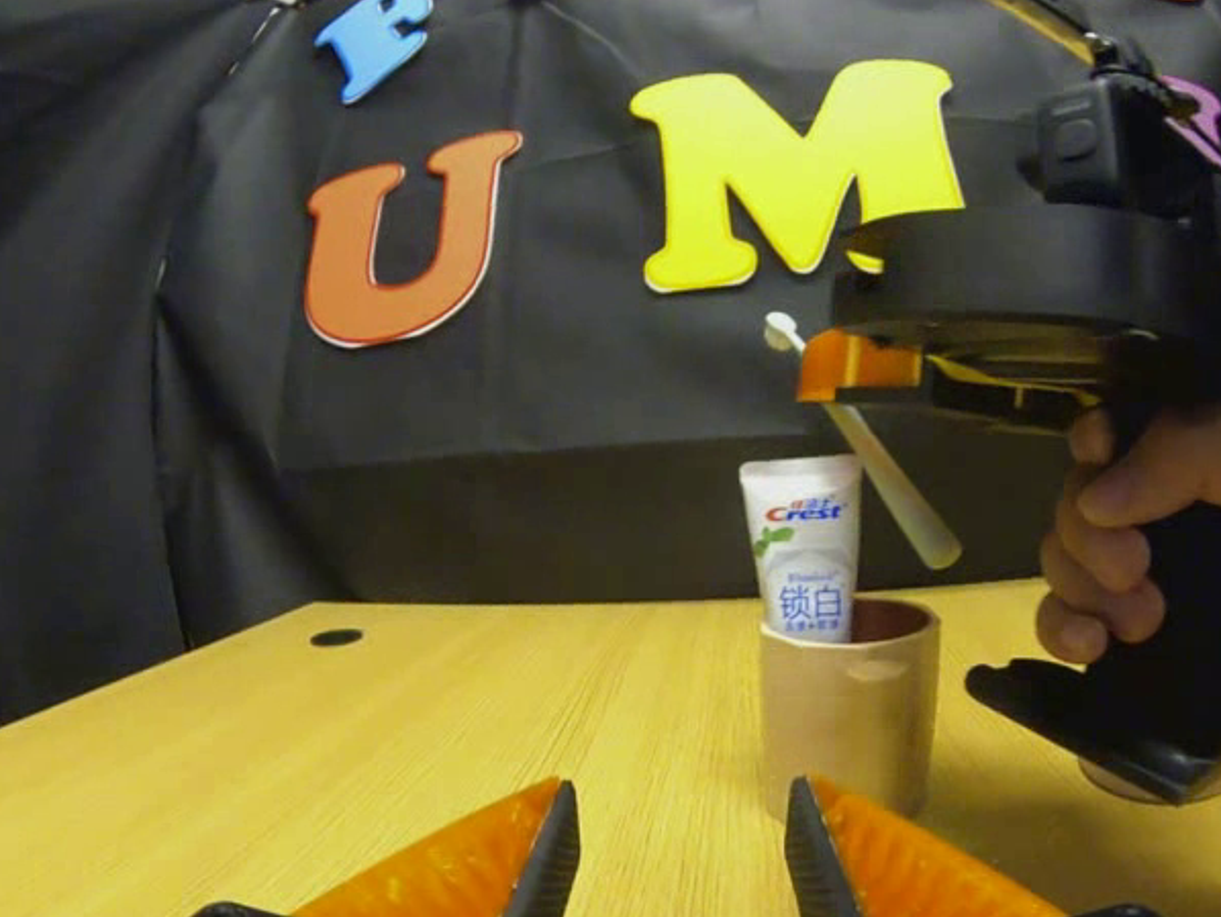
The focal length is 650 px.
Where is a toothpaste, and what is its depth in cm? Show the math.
Location: (799, 493)
Endpoints: (754, 549), (856, 549)
Apparent span = 856 - 754 = 102 px
Actual span ≈ 3.8 cm
Distance = focal length × actual span / apparent span = 650 × 3.8 / 102 = 24.2 cm
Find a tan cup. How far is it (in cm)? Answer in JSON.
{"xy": [844, 693], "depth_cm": 22.4}
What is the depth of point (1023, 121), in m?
0.477
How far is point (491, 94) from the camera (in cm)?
54.6
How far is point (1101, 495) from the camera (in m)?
0.134
